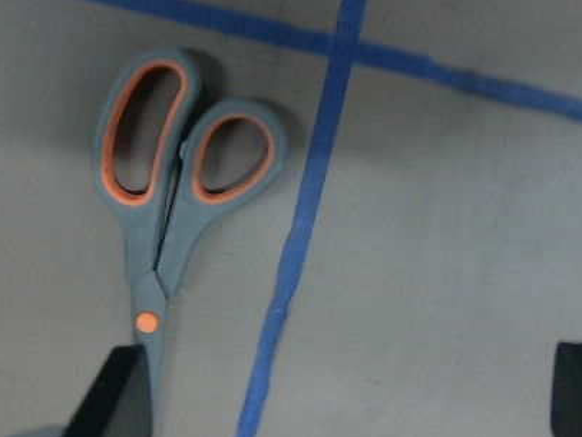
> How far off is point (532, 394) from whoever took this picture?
33.5 cm
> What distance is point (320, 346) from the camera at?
32.7 cm
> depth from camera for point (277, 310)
32.2 cm
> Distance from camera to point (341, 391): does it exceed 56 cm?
no
